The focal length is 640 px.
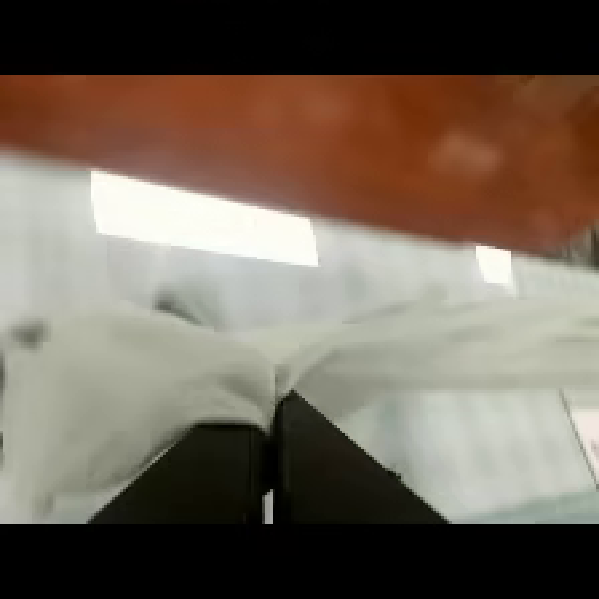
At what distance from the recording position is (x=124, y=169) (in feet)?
2.324

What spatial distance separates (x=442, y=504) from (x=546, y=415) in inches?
11.42

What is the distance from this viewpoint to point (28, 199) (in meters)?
0.617

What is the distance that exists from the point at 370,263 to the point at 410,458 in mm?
269

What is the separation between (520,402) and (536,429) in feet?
0.141

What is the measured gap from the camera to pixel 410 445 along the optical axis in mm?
765

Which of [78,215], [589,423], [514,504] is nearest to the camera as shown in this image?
[78,215]

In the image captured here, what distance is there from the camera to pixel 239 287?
725 mm

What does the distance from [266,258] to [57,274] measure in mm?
254

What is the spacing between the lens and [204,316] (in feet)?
2.235

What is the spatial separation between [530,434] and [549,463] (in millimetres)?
46

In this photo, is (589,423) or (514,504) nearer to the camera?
(514,504)

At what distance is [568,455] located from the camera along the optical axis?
0.927 metres

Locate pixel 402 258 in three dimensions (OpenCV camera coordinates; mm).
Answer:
(177, -75, 923)

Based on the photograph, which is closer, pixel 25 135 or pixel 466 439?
pixel 25 135

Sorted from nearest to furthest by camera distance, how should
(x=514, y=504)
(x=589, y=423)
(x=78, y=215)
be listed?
(x=78, y=215), (x=514, y=504), (x=589, y=423)

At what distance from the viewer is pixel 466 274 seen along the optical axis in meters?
1.000

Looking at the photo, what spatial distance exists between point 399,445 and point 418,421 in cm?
5.0

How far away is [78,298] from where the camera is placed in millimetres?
606

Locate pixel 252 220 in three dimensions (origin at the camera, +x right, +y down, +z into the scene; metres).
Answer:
(-0.032, -0.108, 0.780)

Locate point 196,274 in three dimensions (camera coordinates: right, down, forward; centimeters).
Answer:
(-8.9, -3.9, 69.6)

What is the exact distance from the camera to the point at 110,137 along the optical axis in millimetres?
715
